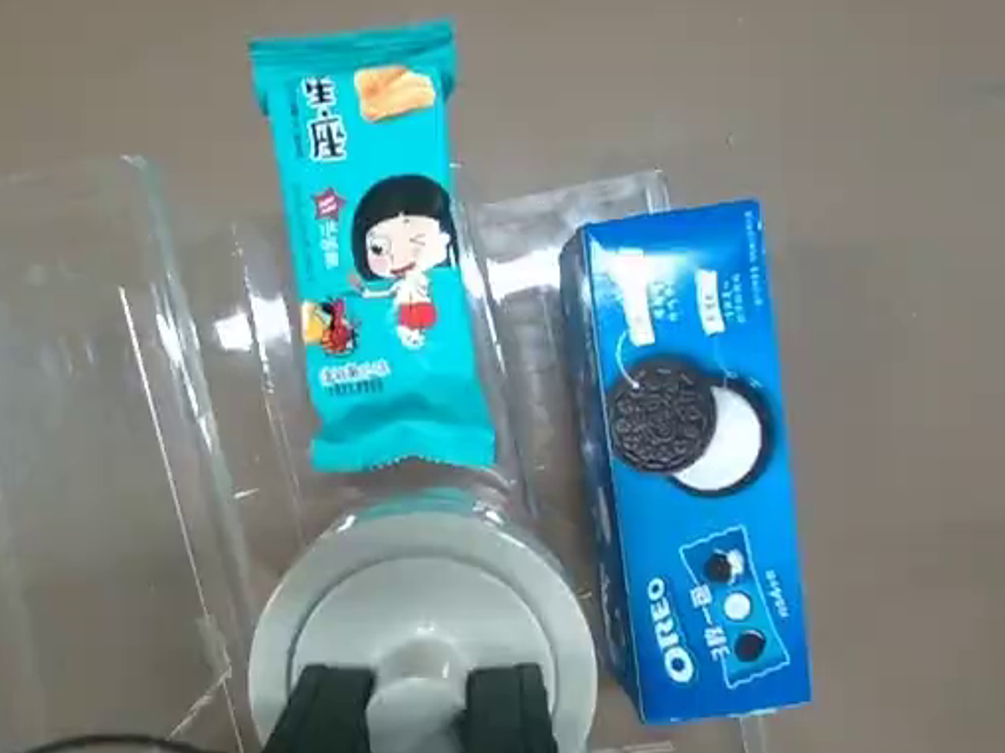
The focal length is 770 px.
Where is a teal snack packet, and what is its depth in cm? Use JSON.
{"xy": [353, 105], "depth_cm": 20.7}
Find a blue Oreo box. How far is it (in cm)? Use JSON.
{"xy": [665, 289], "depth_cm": 25.4}
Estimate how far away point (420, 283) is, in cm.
21.0
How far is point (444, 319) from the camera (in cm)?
21.1
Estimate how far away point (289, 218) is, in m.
0.209
